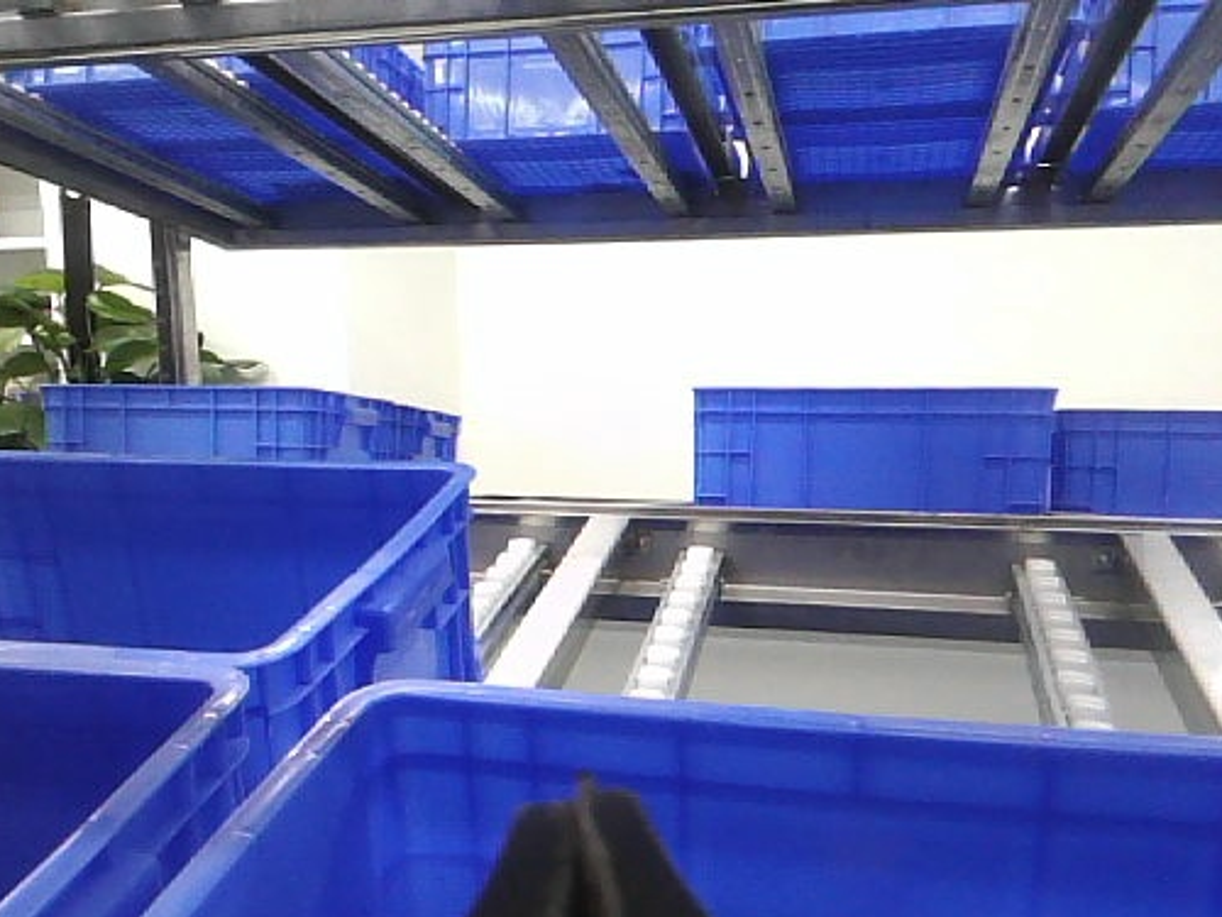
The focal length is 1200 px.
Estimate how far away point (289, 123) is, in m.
1.631
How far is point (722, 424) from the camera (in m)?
1.511
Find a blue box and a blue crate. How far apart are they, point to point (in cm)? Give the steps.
Blue box: pixel (1113, 905), depth ≈ 47.4 cm
Blue crate: pixel (966, 451), depth ≈ 144.2 cm
Difference across the image ≈ 38.1 cm
Depth difference = 144.2 − 47.4 = 96.8 cm
Straight-line distance = √(difference across the image² + depth difference²) = √(38.1² + 96.8²) = 104.0 cm
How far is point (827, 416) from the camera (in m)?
1.477
